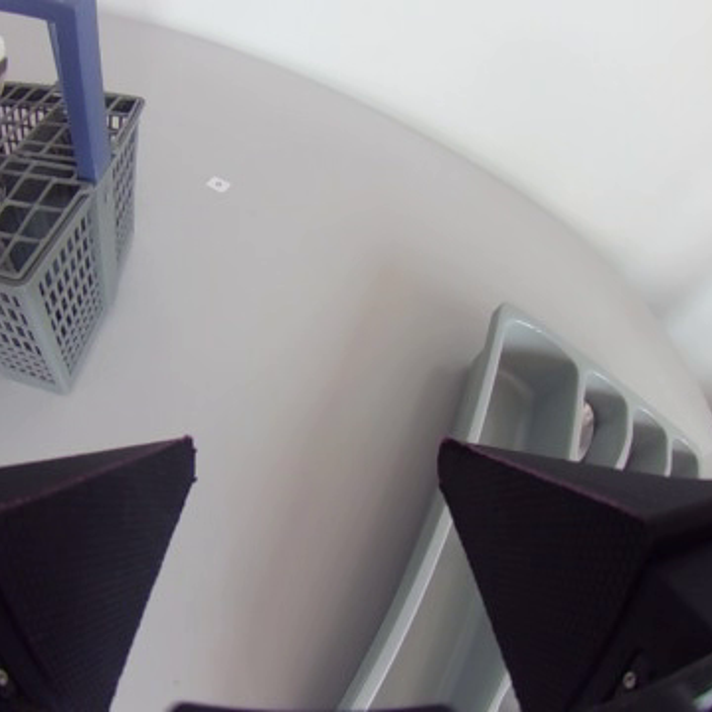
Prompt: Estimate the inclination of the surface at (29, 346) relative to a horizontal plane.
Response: 89 deg

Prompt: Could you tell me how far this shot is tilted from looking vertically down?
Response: 36 deg

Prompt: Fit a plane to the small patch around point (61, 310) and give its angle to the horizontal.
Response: 89 deg

